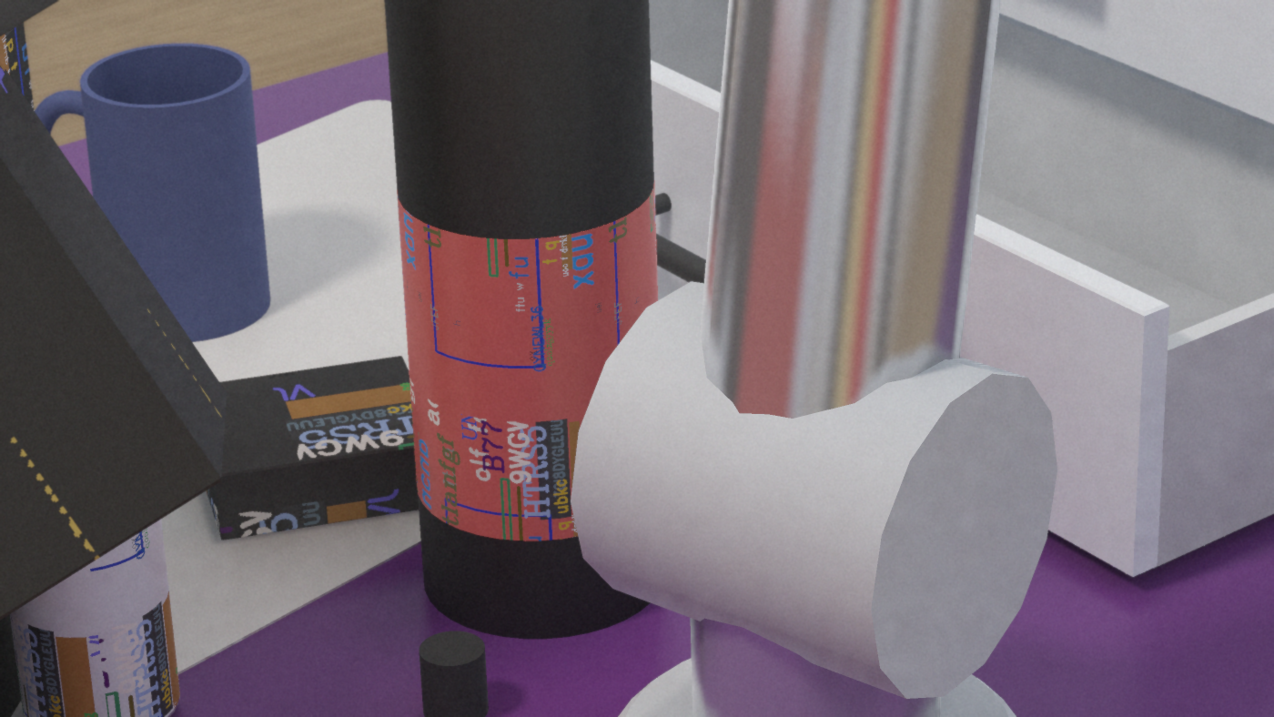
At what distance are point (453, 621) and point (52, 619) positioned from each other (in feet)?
0.517

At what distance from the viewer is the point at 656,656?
3.818 ft

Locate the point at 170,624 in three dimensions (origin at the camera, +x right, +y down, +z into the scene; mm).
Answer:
(-156, 89, 1123)

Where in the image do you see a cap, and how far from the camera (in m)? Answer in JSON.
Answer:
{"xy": [453, 675], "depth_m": 1.117}

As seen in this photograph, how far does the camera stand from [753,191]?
95.5cm

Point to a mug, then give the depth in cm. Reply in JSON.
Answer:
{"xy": [179, 176], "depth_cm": 135.5}

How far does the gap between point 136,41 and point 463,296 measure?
7.850ft

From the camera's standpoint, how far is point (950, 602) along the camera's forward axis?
38.74 inches

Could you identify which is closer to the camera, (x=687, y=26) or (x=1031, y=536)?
(x=1031, y=536)

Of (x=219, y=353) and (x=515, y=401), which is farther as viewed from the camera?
(x=219, y=353)

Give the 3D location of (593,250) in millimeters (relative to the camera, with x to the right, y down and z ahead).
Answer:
(-14, -36, 1115)

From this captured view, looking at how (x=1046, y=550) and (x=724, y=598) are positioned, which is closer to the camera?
(x=724, y=598)

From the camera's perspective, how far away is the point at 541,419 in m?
1.136

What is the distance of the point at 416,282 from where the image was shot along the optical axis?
1.136m

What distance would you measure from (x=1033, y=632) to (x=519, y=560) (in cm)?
18.1

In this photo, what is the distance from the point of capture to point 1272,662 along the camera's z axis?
3.768ft

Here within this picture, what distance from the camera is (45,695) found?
1111 millimetres

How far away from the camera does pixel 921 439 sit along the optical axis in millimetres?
946

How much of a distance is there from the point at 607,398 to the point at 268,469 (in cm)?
26.9
